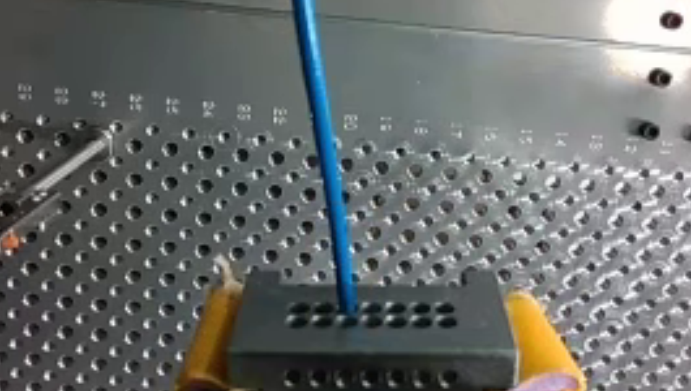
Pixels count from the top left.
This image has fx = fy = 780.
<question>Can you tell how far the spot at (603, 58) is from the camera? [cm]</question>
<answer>42.9 cm.</answer>
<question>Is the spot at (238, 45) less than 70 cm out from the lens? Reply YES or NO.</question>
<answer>YES.</answer>
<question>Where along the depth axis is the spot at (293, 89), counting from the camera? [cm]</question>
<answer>43.6 cm.</answer>
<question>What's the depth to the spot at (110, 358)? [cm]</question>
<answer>48.6 cm.</answer>
